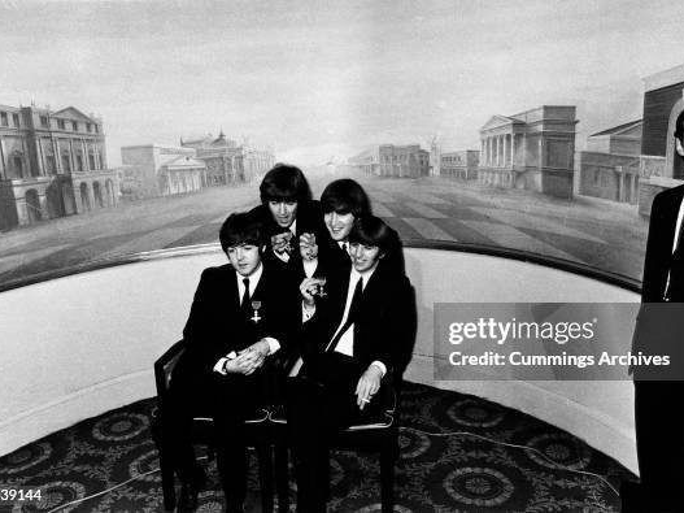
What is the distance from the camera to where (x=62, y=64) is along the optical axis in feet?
11.6

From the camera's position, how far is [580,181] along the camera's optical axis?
11.0 feet

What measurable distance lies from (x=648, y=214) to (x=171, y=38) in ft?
10.3

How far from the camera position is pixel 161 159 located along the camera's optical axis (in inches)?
158

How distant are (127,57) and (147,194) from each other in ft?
3.02

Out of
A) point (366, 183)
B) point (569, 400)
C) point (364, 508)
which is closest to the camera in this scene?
point (364, 508)

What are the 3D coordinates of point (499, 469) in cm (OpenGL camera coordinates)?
(89, -121, -316)

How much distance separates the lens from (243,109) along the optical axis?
13.4ft

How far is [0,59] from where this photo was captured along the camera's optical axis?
3.32 m

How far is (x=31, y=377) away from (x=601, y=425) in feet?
11.6

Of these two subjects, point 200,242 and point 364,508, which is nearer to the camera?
point 364,508

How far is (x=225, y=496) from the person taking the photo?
293 centimetres

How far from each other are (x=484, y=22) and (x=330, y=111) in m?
1.25

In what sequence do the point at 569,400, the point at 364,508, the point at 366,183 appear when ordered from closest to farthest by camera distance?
the point at 364,508 → the point at 569,400 → the point at 366,183

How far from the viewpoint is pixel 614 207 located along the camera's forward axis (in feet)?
10.3

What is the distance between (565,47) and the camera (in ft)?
10.8

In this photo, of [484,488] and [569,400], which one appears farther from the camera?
[569,400]

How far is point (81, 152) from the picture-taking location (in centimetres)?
368

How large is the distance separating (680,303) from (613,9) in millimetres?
1760

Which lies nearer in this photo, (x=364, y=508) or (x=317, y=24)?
(x=364, y=508)

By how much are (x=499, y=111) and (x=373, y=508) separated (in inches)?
99.7

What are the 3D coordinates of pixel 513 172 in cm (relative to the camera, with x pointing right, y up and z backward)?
(115, 57, -375)

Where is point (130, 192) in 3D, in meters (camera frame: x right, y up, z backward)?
(-1.47, 0.44, -3.99)
